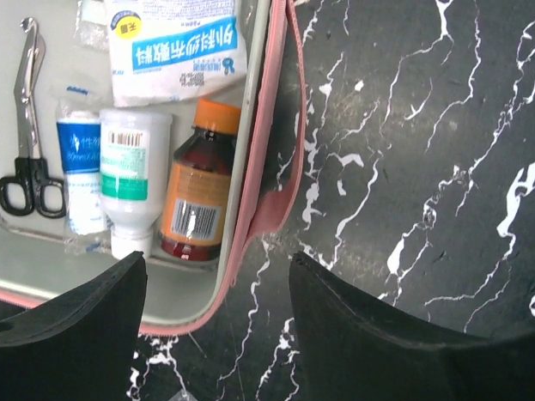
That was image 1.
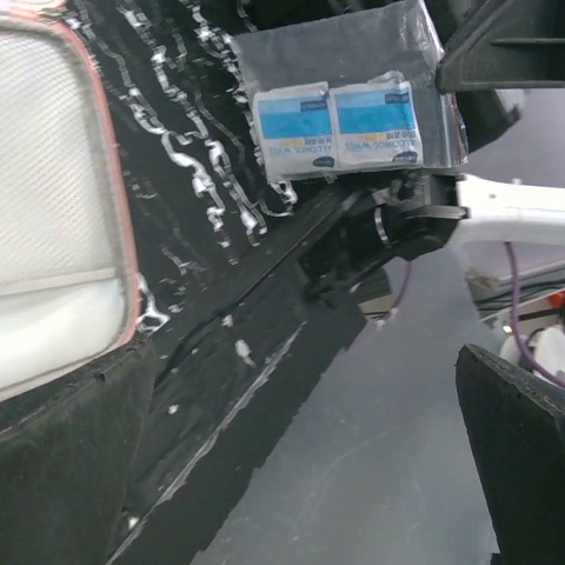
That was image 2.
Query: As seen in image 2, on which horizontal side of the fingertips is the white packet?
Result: right
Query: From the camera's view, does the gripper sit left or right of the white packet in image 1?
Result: right
